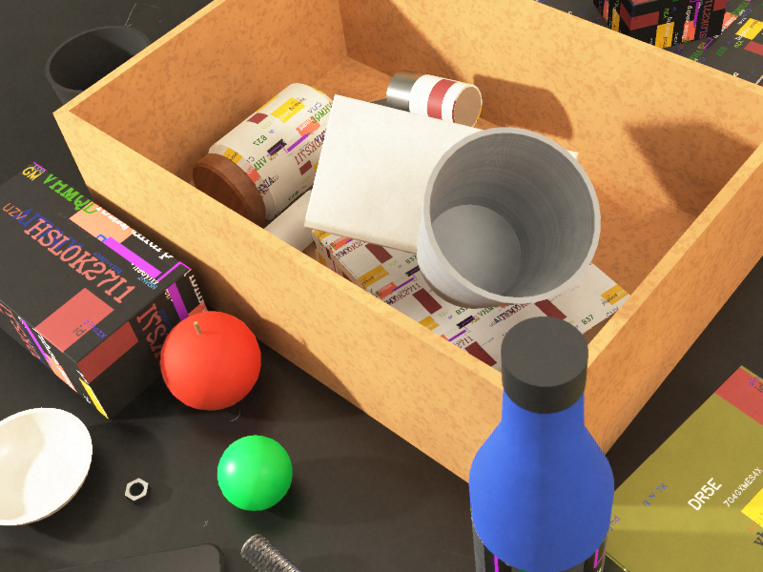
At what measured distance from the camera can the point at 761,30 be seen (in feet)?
2.497

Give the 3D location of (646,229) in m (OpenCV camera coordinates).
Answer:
(0.179, -0.038, 0.678)

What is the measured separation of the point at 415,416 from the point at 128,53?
14.46 inches

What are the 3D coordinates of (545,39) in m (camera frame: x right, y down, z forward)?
(0.109, -0.164, 0.667)

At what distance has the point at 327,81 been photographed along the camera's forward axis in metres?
0.817

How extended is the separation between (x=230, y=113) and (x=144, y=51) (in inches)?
3.93

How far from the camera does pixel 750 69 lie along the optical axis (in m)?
0.734

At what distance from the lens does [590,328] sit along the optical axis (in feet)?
1.946

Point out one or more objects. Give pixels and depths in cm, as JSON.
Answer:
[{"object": "box", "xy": [87, 290], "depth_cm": 61.6}, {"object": "nut", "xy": [140, 497], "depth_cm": 58.3}]

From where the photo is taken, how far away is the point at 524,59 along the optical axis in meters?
0.693

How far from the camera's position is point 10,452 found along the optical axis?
61.3 centimetres

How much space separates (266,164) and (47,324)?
179 mm

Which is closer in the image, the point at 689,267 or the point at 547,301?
the point at 689,267

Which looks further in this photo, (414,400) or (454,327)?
(454,327)

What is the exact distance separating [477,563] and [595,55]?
34.6cm

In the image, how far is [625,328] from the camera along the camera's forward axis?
489 mm

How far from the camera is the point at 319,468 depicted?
1.936ft

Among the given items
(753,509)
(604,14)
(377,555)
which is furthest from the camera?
(604,14)
